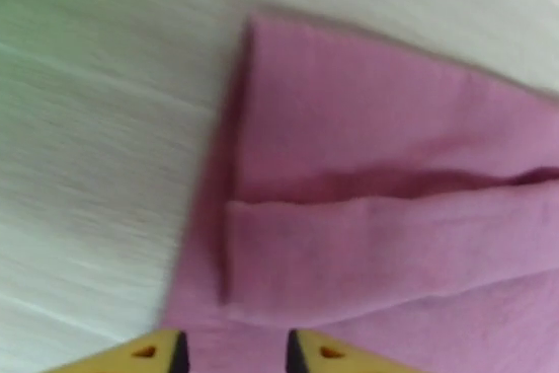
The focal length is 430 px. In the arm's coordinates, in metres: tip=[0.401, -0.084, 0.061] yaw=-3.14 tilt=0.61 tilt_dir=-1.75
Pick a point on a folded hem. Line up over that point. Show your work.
Folded hem: at (390, 225)
Where the gripper would land: (221, 290)
Gap right in the image ≈ 0.065 m
Gap up in the image ≈ 0.022 m
Image right, in the arm's axes = (cos(yaw), sin(yaw)) = (cos(-3.14), sin(-3.14)) = (-1.000, -0.002)
Image up, in the arm's axes = (-sin(yaw), cos(yaw)) = (0.002, -1.000)
Move = gap right × image right + gap up × image up = 0.065 × (-1.000, -0.002) + 0.022 × (0.002, -1.000) = (-0.065, -0.022) m
Goal = tip + move = (0.401, -0.084) + (-0.065, -0.022) = (0.336, -0.106) m
Distance to move = √((-0.065)² + (-0.022)²) = 0.069 m
Lined up already (within 0.02 m)? 0.069 ≥ 0.02, so no
